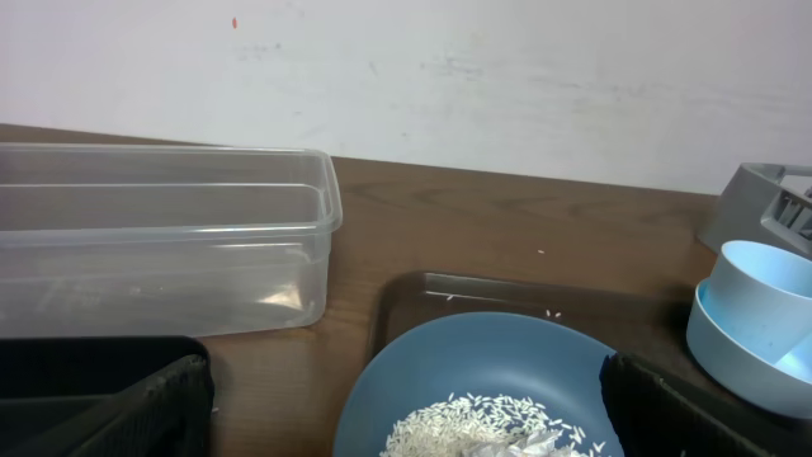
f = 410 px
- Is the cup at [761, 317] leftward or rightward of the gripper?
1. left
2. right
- 2
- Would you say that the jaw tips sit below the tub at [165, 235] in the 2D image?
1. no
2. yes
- 2
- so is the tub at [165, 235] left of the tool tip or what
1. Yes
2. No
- 1
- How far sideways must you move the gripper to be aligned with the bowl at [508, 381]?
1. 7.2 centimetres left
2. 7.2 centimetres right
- 2
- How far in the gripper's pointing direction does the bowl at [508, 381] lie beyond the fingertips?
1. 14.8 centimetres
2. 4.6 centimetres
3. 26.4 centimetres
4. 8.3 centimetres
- 1
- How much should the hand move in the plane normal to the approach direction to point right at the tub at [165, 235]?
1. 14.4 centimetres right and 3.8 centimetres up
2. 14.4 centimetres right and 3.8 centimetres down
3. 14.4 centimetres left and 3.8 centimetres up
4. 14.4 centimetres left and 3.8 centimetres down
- 4
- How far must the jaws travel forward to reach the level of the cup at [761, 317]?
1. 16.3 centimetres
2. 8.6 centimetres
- 1
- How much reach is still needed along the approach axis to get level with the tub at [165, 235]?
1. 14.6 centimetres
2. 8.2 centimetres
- 1
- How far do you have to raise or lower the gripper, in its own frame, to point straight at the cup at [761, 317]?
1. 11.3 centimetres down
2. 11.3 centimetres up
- 1
